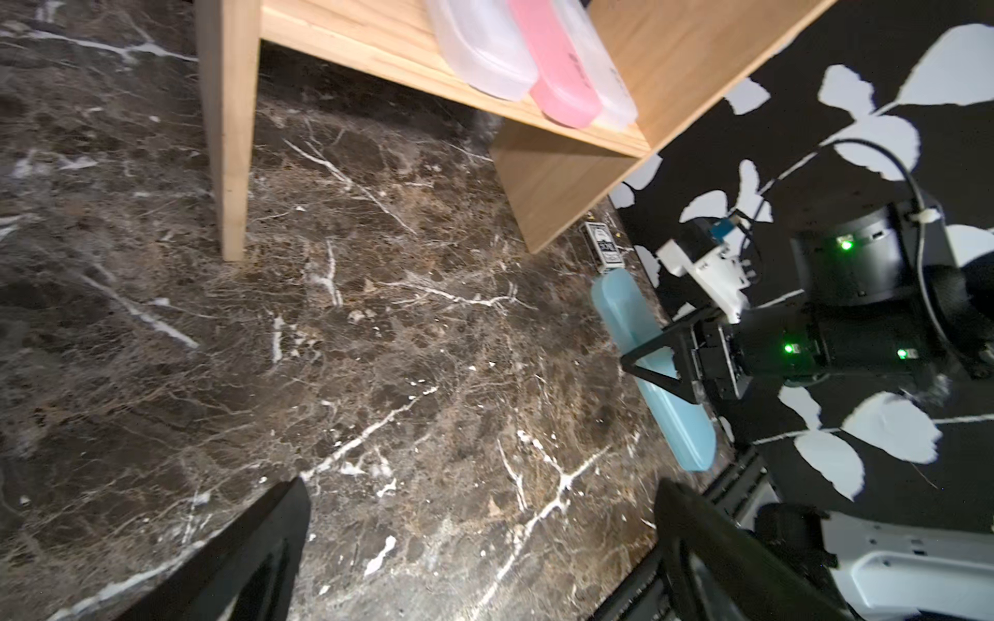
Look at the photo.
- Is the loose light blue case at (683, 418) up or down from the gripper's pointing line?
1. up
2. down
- 2
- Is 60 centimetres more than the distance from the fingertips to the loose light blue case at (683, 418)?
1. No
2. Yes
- 2
